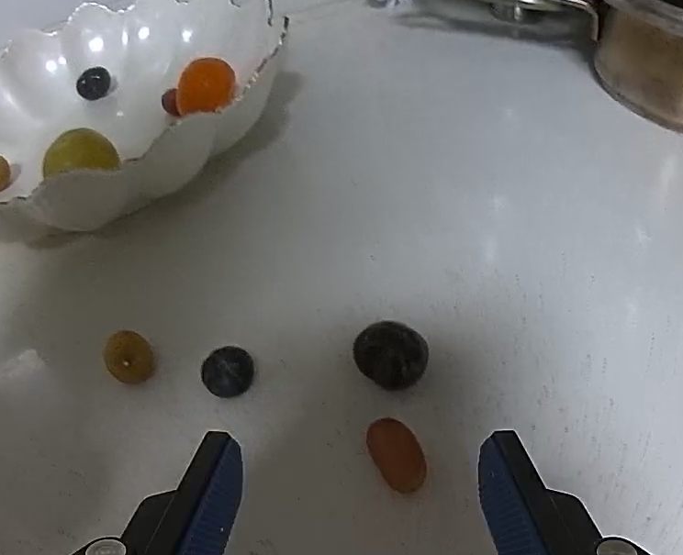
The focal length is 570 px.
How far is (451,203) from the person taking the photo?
308 mm

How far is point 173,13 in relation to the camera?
42.1 cm

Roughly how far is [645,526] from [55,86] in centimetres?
49.8

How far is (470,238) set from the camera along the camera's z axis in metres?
0.29

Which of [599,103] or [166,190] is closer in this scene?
[166,190]

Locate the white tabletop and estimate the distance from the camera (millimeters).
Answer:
[534, 258], 275 millimeters

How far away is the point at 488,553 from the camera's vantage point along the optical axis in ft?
0.58

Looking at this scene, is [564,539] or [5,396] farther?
[5,396]

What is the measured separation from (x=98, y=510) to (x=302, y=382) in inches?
4.00

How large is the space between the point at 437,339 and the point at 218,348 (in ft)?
0.32

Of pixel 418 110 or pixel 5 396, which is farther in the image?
pixel 418 110

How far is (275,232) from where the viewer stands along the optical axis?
0.989ft

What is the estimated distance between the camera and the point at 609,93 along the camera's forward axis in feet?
1.28

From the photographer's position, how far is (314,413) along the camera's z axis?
0.23 meters

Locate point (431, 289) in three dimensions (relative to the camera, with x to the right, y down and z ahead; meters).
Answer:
(0.043, 0.006, 0.266)

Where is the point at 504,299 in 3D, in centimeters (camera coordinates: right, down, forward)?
(7.7, 1.0, 25.9)

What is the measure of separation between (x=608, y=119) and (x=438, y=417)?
27.3 centimetres

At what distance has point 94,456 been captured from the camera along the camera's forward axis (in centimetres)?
21.5

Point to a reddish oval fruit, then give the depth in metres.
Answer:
[395,455], 0.196 metres
